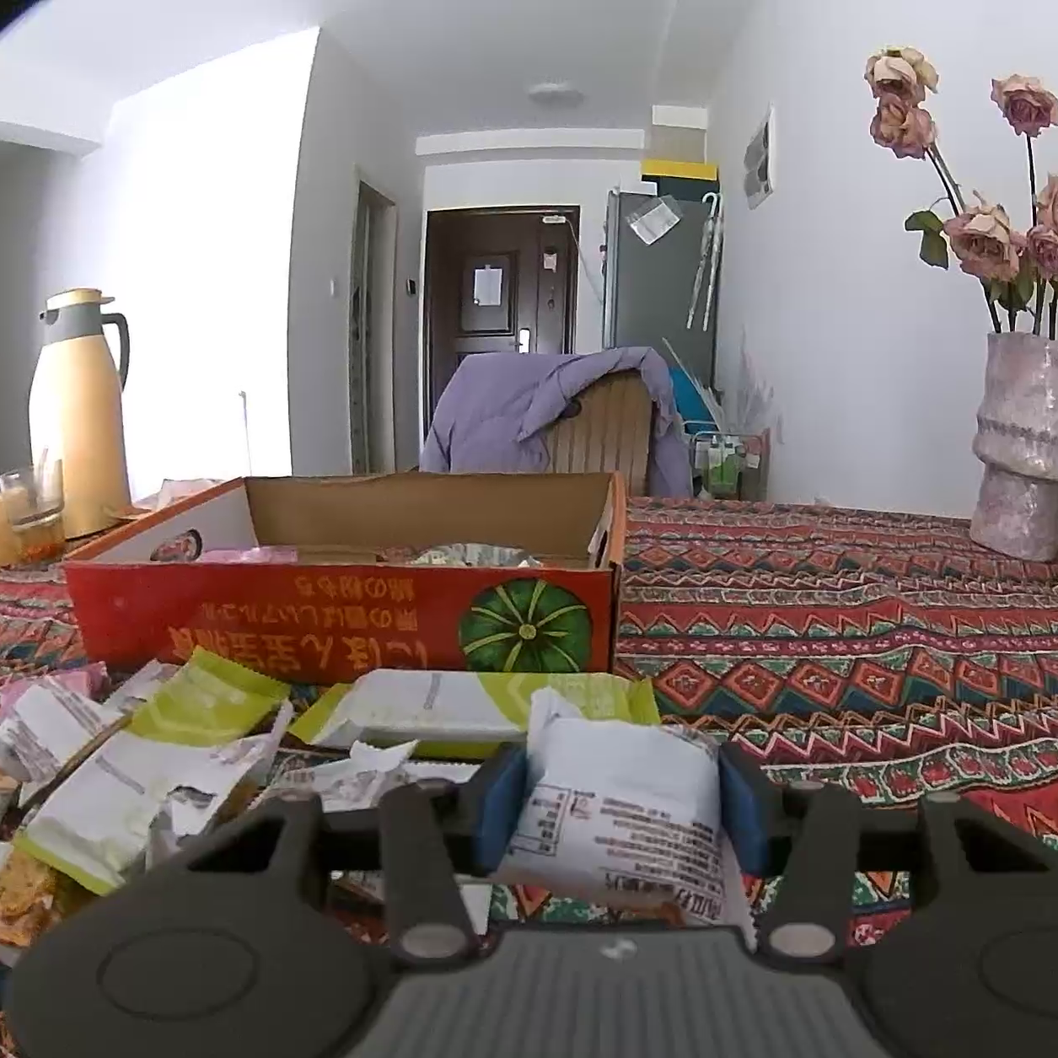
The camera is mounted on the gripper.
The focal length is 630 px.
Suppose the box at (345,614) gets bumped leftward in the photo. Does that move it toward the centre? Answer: No
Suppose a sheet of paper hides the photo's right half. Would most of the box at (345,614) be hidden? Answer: No
